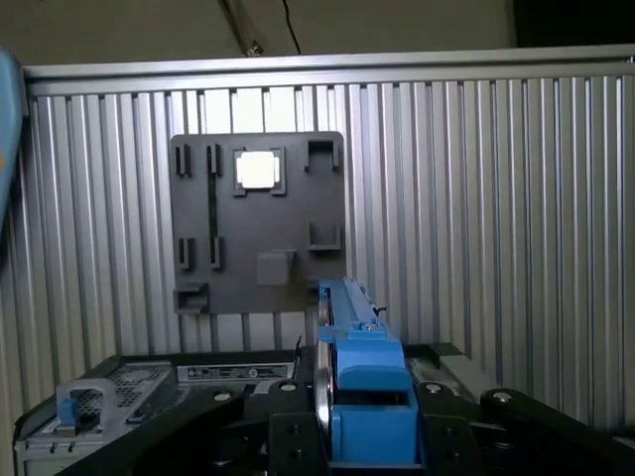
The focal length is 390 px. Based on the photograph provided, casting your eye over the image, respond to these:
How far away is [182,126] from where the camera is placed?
19.10 inches

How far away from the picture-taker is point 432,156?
19.62 inches

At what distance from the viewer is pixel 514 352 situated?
0.50m

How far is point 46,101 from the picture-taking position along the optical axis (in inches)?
18.68

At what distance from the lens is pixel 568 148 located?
0.49 m

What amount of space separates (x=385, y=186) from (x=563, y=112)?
24.5 centimetres

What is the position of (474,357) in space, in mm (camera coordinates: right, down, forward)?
(202, 146, 502)

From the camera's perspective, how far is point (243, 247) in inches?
18.66

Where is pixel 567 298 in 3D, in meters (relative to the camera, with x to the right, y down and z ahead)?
(0.319, 0.071, 0.496)

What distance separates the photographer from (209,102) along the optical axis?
487mm

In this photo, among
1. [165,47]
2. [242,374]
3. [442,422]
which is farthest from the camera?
[165,47]

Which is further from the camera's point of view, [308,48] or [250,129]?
[308,48]

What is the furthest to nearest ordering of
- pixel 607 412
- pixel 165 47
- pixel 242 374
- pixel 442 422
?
pixel 165 47 > pixel 607 412 > pixel 242 374 > pixel 442 422

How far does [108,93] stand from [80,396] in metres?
0.35

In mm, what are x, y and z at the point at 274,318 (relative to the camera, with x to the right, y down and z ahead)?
(-52, 93, 483)

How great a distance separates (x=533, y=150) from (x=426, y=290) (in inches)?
8.81

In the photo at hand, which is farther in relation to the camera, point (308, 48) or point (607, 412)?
point (308, 48)

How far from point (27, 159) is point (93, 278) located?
166 millimetres

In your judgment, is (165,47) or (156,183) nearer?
(156,183)

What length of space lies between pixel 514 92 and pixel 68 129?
0.56m

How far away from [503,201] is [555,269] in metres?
0.11

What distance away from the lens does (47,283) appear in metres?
0.47

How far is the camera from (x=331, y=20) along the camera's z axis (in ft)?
4.16
